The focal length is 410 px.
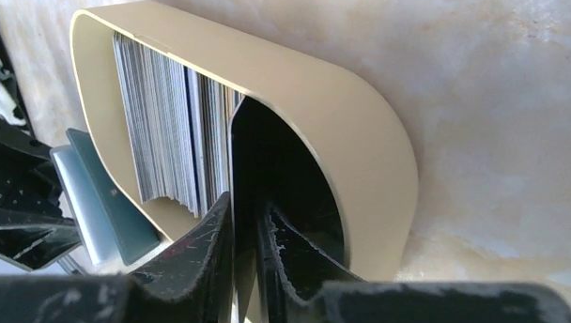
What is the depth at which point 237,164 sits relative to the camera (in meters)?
0.123

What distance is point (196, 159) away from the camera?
0.645 ft

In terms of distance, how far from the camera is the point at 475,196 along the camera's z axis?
4.88 inches

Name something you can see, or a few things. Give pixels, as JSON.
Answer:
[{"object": "dark credit card", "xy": [262, 160]}]

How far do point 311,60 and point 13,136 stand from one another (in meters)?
0.305

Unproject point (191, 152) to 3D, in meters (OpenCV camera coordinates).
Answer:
(-0.046, -0.004, 0.196)

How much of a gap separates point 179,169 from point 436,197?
0.420 ft

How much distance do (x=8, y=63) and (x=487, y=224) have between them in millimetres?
662

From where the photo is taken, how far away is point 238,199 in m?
0.124

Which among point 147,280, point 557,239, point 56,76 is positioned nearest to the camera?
point 147,280

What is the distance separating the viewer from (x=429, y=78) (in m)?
0.120

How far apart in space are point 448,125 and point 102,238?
269 millimetres

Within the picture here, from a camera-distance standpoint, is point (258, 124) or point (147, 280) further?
point (258, 124)

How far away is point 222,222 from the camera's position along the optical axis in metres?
0.109

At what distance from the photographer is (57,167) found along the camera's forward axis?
0.963 ft

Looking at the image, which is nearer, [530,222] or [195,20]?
[530,222]

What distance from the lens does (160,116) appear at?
0.668 feet

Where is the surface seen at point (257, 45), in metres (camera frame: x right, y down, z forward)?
(-0.010, -0.042, 0.144)
